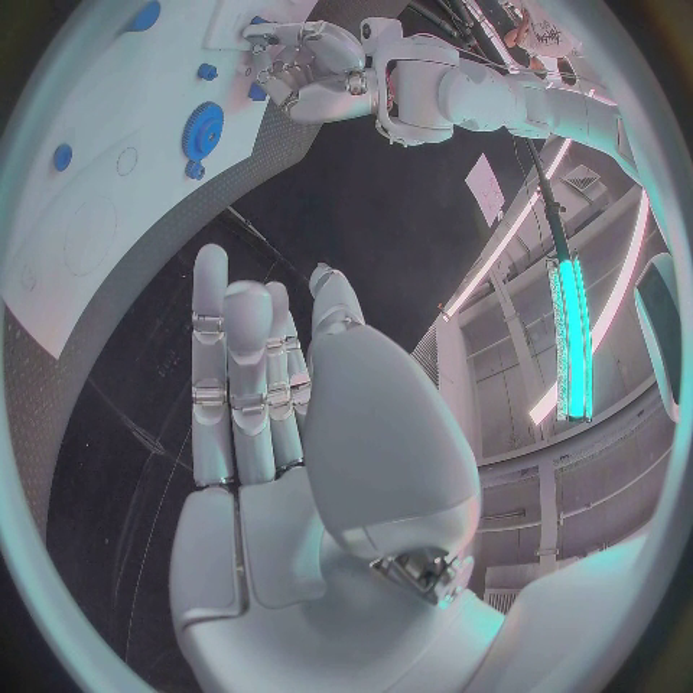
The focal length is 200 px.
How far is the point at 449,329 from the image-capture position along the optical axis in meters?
2.39

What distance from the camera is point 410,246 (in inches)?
39.33

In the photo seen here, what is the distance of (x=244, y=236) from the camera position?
868 mm

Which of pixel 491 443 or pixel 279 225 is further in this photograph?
pixel 491 443

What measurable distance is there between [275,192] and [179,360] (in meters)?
0.77

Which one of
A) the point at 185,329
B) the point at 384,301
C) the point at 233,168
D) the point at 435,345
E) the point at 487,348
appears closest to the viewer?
the point at 233,168

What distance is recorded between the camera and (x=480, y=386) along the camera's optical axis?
8.048 ft

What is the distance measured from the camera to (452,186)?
845 millimetres

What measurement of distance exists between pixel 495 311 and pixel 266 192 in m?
3.19

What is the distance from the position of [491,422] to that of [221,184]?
3.14 metres

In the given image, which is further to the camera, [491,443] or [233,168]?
[491,443]

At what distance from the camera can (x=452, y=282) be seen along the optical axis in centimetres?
109.6

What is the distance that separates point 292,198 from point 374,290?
24.08 inches

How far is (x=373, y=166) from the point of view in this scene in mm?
811

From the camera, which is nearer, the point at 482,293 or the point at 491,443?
the point at 491,443

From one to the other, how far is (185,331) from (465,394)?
9.119 ft

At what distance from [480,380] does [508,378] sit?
17.74 inches

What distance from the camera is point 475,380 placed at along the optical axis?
100.69 inches

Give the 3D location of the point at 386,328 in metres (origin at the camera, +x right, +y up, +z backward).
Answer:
(0.286, 0.085, -1.197)

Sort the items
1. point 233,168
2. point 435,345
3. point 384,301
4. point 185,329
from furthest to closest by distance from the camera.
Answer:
1. point 435,345
2. point 384,301
3. point 185,329
4. point 233,168

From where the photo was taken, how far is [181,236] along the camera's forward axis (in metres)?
0.24

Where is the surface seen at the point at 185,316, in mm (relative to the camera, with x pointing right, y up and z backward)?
(-638, 94, -647)

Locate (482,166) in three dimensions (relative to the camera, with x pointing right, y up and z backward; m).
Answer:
(0.835, 0.840, -0.774)
